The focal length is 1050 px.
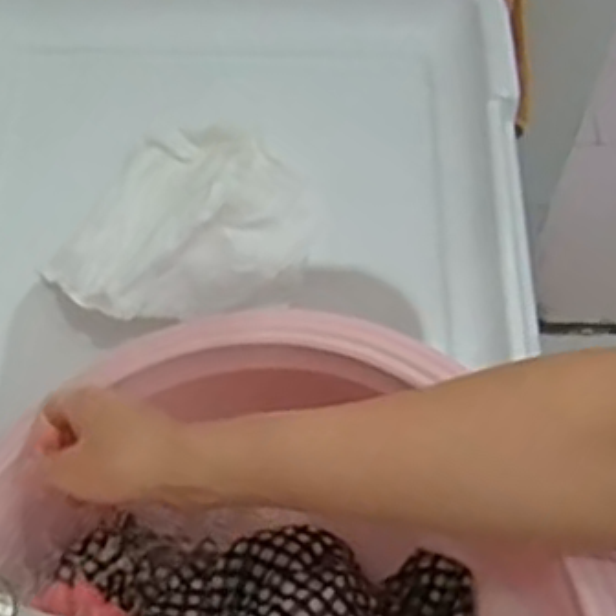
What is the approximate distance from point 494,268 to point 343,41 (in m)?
0.220

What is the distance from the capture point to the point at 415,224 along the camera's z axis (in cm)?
73.0

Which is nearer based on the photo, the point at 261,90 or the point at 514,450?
the point at 514,450

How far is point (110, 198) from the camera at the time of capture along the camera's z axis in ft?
2.333

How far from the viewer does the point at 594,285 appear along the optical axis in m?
1.495

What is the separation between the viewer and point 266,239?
710 millimetres

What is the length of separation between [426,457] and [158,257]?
0.332m

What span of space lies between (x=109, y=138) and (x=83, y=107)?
0.099 feet

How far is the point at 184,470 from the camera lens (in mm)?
468

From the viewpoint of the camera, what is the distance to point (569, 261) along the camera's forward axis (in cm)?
150.0

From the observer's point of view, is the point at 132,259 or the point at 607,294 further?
the point at 607,294

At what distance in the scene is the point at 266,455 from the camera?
45.4 cm

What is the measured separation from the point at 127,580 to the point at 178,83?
1.203ft

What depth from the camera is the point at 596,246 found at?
1.502 meters

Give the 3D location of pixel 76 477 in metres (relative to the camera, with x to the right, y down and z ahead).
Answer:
(-0.110, 0.080, 0.496)

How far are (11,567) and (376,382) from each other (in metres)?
0.242

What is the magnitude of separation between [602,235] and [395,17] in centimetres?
80.5

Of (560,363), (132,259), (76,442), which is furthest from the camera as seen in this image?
(132,259)

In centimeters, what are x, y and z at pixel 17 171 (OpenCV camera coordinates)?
(-20.6, -9.7, 72.6)

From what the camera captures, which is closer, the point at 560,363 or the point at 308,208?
the point at 560,363

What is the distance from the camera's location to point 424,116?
2.510ft

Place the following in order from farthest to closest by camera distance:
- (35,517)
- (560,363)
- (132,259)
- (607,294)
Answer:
(607,294) → (132,259) → (35,517) → (560,363)

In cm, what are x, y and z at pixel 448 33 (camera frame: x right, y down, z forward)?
(10.4, -20.4, 77.5)
